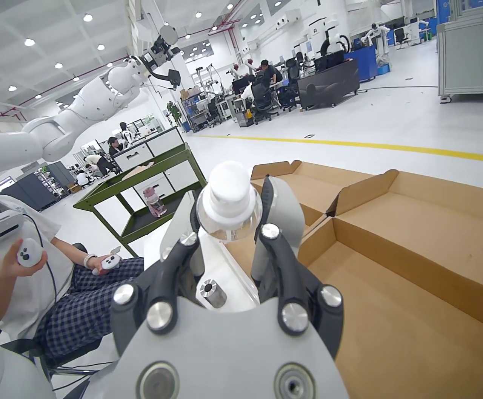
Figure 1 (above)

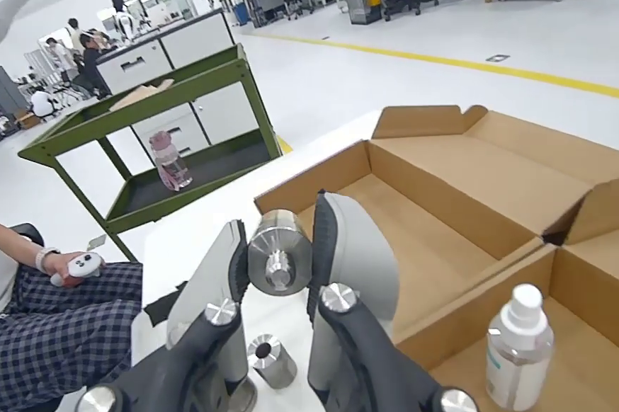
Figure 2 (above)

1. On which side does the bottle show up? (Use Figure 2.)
right
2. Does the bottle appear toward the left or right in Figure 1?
left
